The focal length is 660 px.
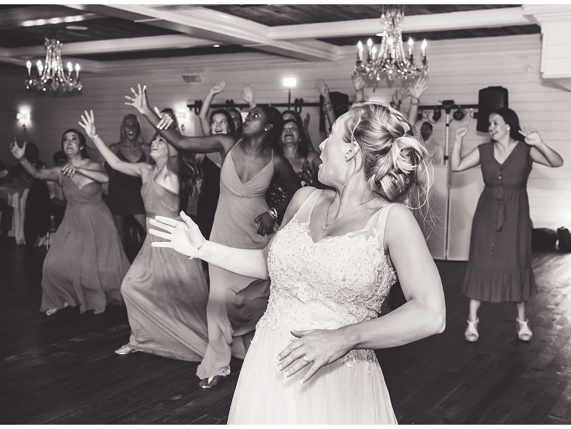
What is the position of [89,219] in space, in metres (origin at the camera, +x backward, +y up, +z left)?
(-5.48, -0.04, 1.64)

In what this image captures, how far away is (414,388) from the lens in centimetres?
373

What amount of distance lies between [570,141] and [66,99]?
9746 mm

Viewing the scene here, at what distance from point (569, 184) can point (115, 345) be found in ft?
24.3

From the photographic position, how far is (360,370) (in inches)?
70.3

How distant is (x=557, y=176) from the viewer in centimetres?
960

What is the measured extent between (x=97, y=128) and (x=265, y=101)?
3796 millimetres

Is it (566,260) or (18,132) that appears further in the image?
(18,132)

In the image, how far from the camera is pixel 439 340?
4.80 meters

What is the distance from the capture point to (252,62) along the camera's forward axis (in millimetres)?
11601

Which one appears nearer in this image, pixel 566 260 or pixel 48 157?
pixel 566 260

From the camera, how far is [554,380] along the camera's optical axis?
12.8 ft

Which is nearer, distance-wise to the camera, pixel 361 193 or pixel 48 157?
pixel 361 193

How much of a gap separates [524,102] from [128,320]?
6.97m

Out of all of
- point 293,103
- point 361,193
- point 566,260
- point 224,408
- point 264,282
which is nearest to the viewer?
point 361,193

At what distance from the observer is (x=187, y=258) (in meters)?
4.42

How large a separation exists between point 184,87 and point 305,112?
8.50 feet

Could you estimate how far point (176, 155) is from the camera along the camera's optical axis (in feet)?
14.6

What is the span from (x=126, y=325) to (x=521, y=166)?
3.16m

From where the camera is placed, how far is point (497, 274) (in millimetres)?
4808

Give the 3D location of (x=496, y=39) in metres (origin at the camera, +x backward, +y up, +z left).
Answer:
(-9.62, 2.54, -3.07)

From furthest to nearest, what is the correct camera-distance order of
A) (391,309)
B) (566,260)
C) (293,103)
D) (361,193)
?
(293,103), (566,260), (391,309), (361,193)

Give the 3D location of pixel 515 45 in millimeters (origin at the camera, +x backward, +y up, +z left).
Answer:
(-9534, 2428, -3321)
